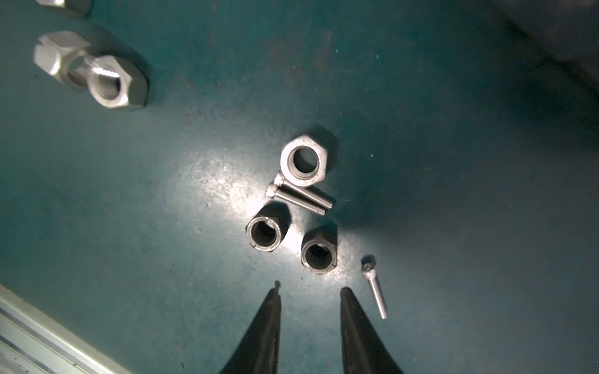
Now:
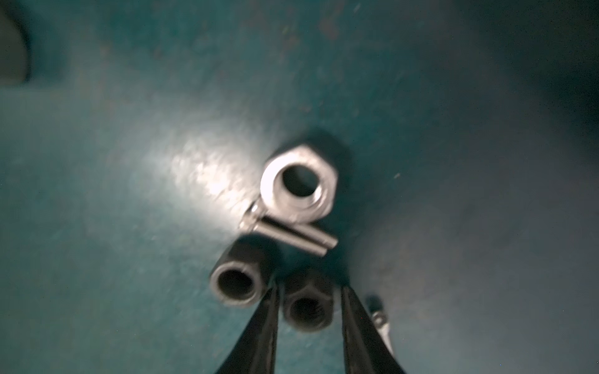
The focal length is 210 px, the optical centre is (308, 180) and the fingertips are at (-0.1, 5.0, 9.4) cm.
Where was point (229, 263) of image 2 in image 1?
[259, 217]
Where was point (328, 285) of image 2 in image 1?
[332, 238]
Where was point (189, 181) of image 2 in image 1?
[234, 165]
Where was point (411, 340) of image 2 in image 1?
[396, 286]
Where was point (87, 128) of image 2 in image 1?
[174, 133]
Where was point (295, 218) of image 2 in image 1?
[302, 183]
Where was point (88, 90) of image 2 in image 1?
[177, 110]
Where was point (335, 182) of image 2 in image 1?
[326, 157]
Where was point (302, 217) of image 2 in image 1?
[307, 183]
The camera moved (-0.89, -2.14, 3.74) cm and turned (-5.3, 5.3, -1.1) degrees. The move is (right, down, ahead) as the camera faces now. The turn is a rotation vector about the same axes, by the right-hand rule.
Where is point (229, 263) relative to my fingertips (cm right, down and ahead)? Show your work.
Same point in image 1: (259, 217)
Lens distortion: small
Corrected for the turn = (259, 217) rotated by (5.3, -5.3, 1.1) degrees = (238, 197)
Disparity in y = 197 − 263 = -66 px
Pixels from centre = 197 − 180 = 17 px
Depth = (focal length × move down − pixels from centre × move ahead) ÷ disparity = (210 × (-2.14) − 17 × 3.74) ÷ (-66) = (-449.4 − 63.58) ÷ (-66) = -512.98 ÷ (-66) = 7.8 cm
Right of the camera ≈ -2.9 cm
Down from the camera ≈ 2.9 cm
Offset = (right, down, depth) − fingertips = (-2.9, 2.9, 7.8) − (-0.1, 5.0, 9.4) = (-2.8, -2.1, -1.6) cm
Would closing now pinch that exact spot? no
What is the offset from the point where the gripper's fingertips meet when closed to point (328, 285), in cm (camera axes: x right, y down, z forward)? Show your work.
Same point in image 1: (332, 238)
Lens distortion: small
Corrected for the turn = (332, 238) rotated by (5.3, -5.3, 1.1) degrees = (311, 218)
Disparity in y = 218 − 285 = -67 px
Pixels from centre = 218 − 180 = 38 px
Depth = (focal length × move down − pixels from centre × move ahead) ÷ disparity = (210 × (-2.14) − 38 × 3.74) ÷ (-67) = (-449.4 − 142.12) ÷ (-67) = -591.52 ÷ (-67) = 8.8 cm
Right of the camera ≈ 0.8 cm
Down from the camera ≈ 4.2 cm
Offset = (right, down, depth) − fingertips = (0.8, 4.2, 8.8) − (-0.1, 5.0, 9.4) = (0.9, -0.8, -0.6) cm
Would closing now pinch that exact spot? maybe
